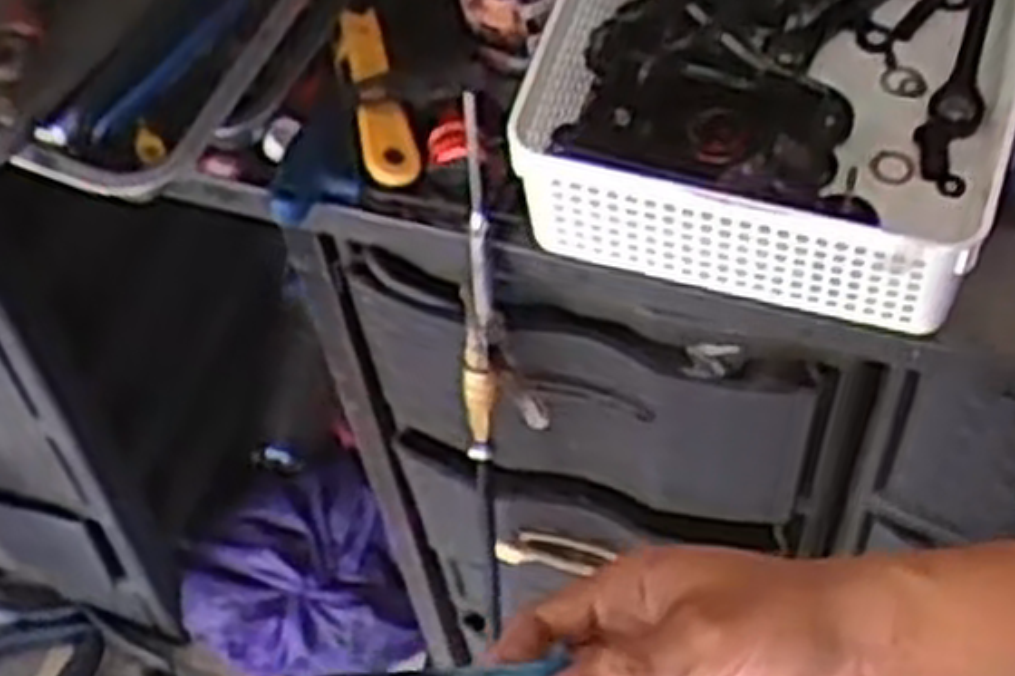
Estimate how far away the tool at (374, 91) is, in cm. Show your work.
Opposite edges: (355, 10), (399, 190)
Real span across the line of sight ≈ 10.6 cm
Span in pixels = √((399 - 355)² + (190 - 10)²) = 185 px
Focal length ≈ 1460 px
Depth = focal length · real span / span in pixels = 1460 · 10.6 / 185 = 83.7 cm
